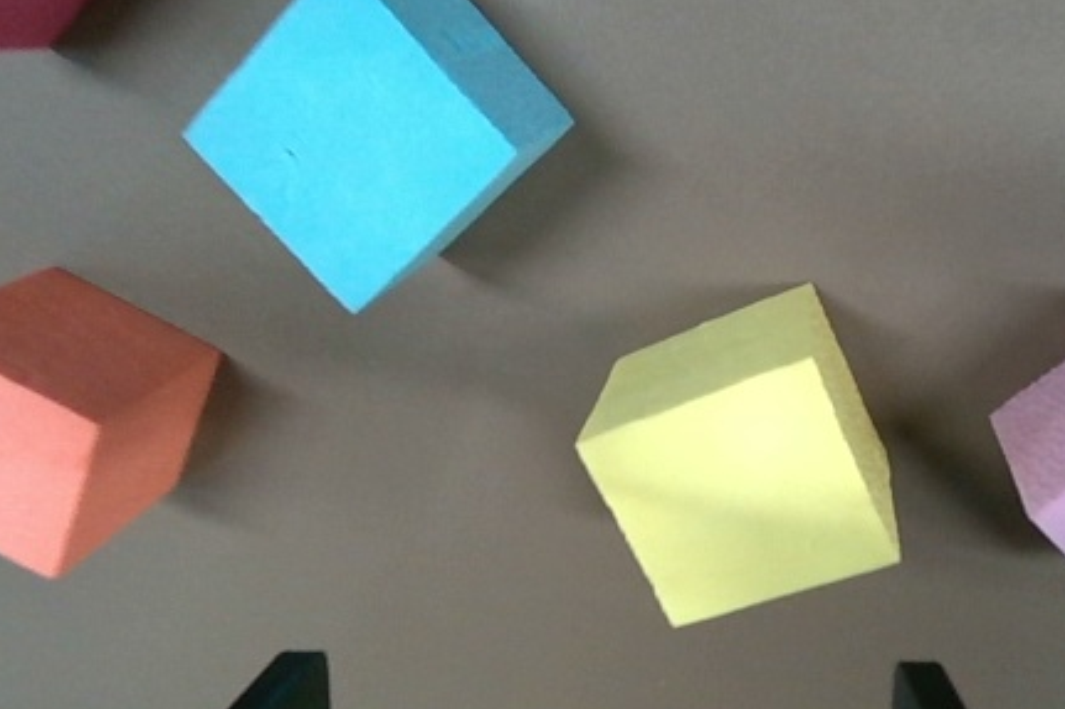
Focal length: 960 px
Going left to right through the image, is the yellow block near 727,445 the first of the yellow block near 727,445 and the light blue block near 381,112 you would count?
No

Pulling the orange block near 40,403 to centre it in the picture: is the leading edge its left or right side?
Right

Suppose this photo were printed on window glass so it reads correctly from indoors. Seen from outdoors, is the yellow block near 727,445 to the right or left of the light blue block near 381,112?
Left

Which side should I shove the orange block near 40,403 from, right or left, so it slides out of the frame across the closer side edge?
Right

